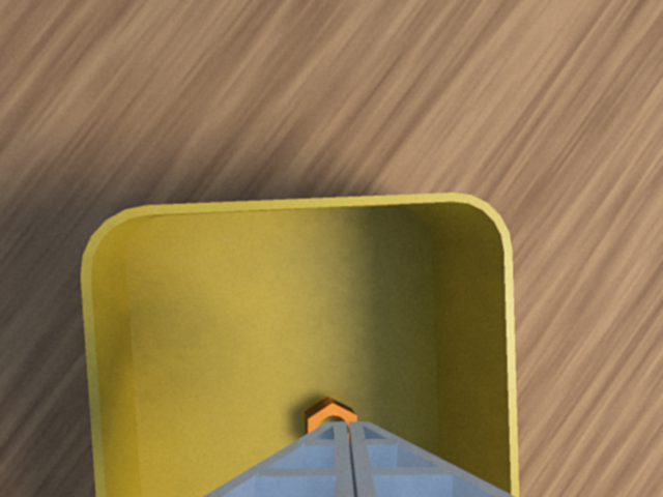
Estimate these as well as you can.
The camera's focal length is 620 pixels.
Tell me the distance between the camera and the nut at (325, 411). 19.9 centimeters.
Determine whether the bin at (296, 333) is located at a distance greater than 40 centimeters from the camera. No.
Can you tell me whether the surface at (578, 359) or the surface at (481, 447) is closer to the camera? The surface at (481, 447).
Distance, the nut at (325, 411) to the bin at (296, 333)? 2.7 centimeters.
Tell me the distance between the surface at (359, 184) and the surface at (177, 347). 8.1 centimeters.
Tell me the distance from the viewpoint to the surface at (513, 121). 21.8 centimeters.
